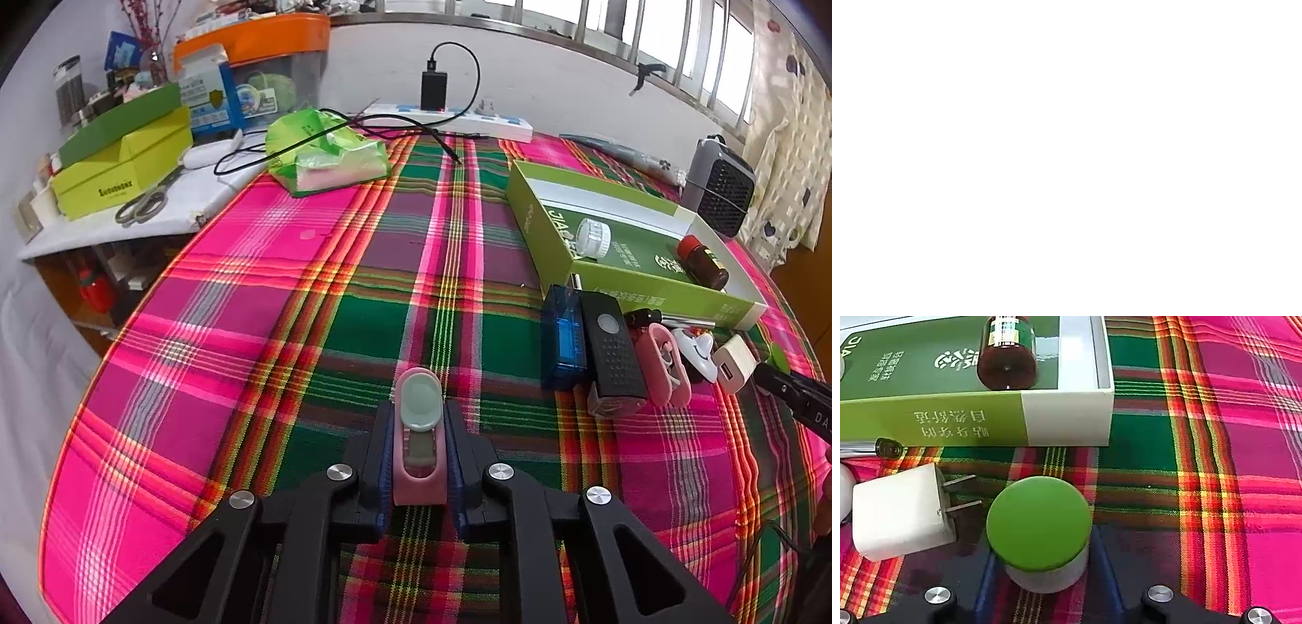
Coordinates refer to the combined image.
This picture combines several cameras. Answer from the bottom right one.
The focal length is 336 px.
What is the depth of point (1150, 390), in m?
0.177
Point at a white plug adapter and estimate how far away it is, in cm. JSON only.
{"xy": [905, 512], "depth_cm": 11.9}
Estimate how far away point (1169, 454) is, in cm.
14.9
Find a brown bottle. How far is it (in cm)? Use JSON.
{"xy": [1009, 347], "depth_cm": 15.9}
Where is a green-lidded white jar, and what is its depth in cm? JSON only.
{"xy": [1039, 534], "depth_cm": 9.9}
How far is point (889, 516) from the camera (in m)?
0.118
